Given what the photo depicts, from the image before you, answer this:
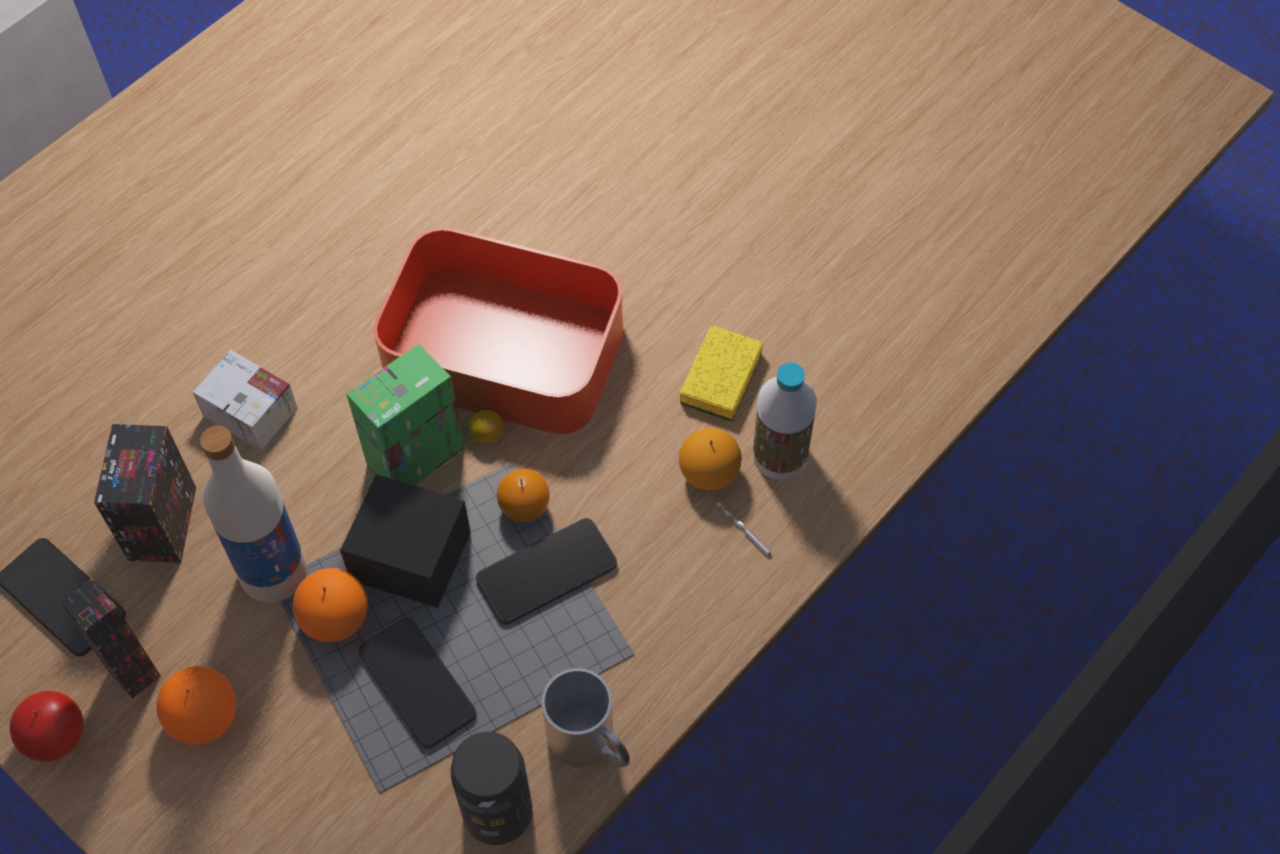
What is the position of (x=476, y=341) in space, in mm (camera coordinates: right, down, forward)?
(-198, -104, 2113)

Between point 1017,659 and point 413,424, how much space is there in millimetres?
1203

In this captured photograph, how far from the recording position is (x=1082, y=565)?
278.5cm

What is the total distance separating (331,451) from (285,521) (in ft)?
0.686

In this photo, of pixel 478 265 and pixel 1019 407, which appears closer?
pixel 478 265

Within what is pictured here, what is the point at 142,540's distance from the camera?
1.922 metres

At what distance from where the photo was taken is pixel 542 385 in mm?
2081

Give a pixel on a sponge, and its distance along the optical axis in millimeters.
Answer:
(721, 373), 2060 millimeters

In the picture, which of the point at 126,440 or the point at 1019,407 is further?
the point at 1019,407

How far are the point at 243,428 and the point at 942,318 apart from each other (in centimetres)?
84.6

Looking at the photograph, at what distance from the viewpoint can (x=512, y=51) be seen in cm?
234.9

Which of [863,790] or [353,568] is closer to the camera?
[353,568]

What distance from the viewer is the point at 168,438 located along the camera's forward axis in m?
1.901

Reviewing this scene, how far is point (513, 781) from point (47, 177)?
1081 mm

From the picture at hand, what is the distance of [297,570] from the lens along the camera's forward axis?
6.307 ft

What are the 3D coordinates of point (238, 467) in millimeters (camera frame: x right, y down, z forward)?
(-400, 40, 1736)

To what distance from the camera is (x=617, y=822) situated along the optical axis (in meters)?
2.578

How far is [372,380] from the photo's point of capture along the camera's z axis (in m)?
1.900
